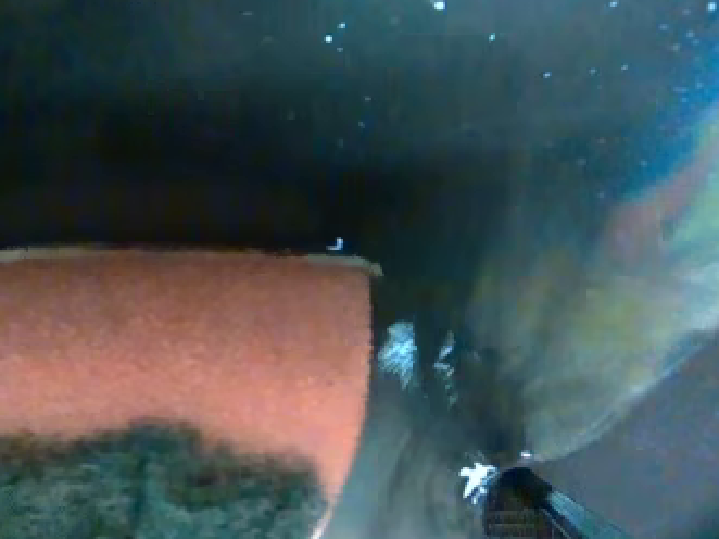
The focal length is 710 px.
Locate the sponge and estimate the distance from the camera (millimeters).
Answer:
(87,359), 60 millimeters

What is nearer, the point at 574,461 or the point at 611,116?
the point at 611,116

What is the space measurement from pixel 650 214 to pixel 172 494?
61 mm

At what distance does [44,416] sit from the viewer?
57mm

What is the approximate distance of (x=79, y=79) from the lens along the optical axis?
0.210 ft

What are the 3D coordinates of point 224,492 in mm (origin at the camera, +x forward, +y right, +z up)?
(61, -12, -19)

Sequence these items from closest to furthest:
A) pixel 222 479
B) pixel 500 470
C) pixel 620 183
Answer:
pixel 222 479
pixel 620 183
pixel 500 470

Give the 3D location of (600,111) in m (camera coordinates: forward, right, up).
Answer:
(0.077, 0.024, 0.016)

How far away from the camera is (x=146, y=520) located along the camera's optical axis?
0.196 feet

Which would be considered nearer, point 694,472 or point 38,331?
point 38,331

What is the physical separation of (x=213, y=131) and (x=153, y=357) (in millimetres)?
24

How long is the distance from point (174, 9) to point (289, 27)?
0.036ft

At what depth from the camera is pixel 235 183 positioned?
7.3cm

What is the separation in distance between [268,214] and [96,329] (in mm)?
23

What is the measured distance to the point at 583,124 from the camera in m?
0.078

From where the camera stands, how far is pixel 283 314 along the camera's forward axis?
7.0cm

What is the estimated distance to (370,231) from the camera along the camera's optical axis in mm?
79

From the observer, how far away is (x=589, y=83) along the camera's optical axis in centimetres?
7.6
